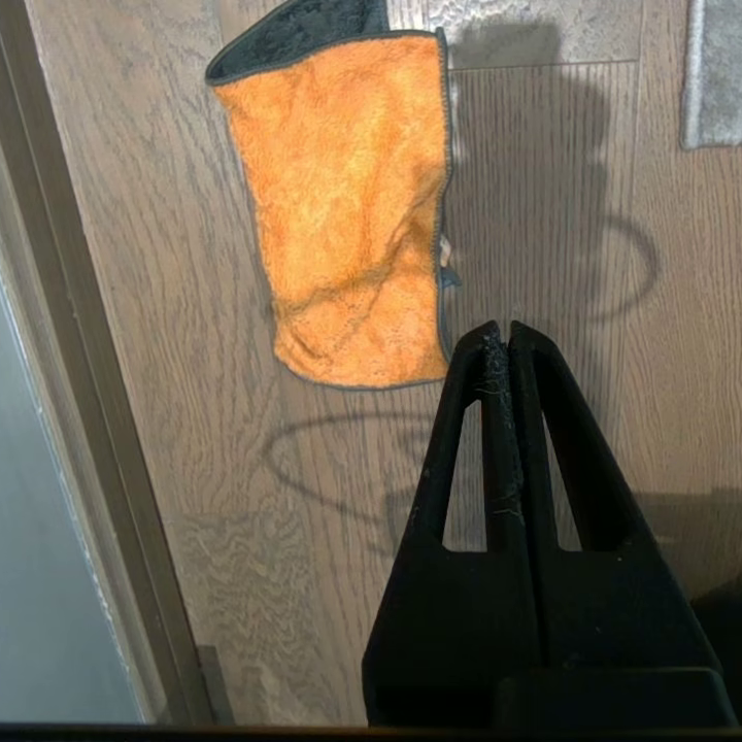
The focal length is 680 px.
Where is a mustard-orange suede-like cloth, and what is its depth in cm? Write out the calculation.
Pixel: (338, 116)
Opposite edges: (324, 48), (390, 385)
Size in pixels = √((390 - 324)² + (385 - 48)²) = 343 px
Actual size ≈ 22.4 cm
Depth = focal length × actual size / size in pixels = 680 × 22.4 / 343 = 44.4 cm
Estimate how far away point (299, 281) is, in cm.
44.2
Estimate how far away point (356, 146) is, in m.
0.42
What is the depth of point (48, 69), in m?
0.41
